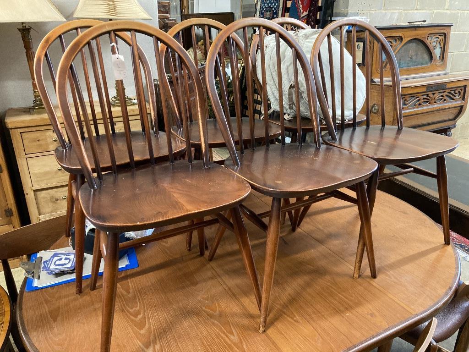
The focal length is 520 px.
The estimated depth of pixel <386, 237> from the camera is 1.65m.
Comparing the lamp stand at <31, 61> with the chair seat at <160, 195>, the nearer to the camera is the chair seat.
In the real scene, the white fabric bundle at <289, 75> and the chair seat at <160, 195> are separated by 0.79m, point to point.
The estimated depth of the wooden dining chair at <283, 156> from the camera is 1.46m.
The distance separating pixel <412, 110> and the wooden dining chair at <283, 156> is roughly 1.15m.
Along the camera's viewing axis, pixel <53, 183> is 2.05m out.
